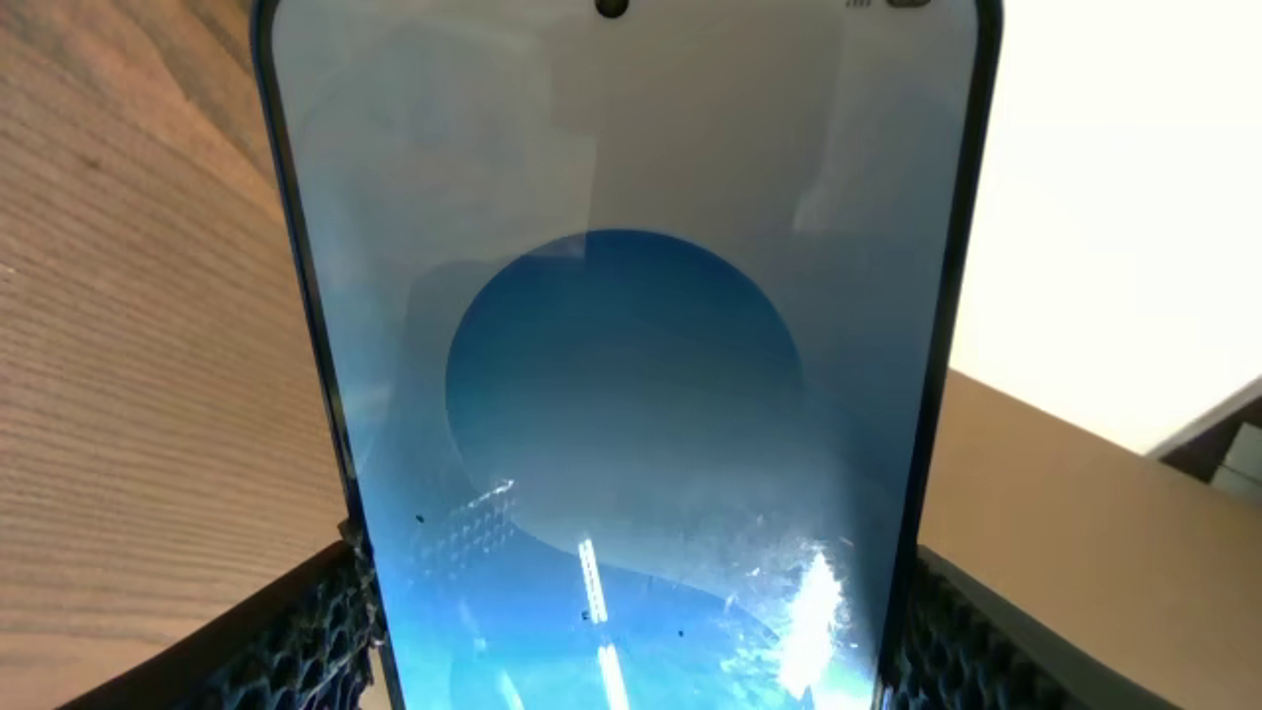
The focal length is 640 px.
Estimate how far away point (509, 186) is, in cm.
6.9
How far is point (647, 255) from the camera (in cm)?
7.1
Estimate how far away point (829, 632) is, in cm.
8.7
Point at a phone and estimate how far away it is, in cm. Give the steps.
Location: (628, 196)
Opposite edges: (316, 355), (945, 355)
Size in pixels = 945 − 316 = 629 px
Actual size ≈ 7.4 cm
Depth = focal length × actual size ÷ size in pixels = 640 × 7.4 ÷ 629 = 7.5 cm
